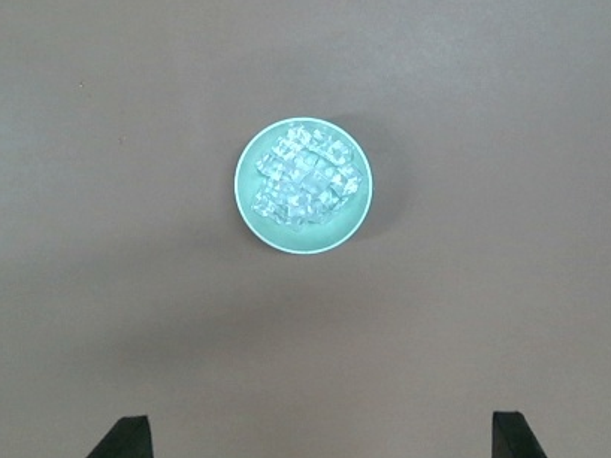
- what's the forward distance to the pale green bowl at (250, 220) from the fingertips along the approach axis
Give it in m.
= 0.412
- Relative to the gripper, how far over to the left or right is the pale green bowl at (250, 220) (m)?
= 0.094 to the left
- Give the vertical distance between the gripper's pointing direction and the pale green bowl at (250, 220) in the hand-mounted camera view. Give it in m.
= 0.007 up
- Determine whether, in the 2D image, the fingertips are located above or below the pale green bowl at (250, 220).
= below
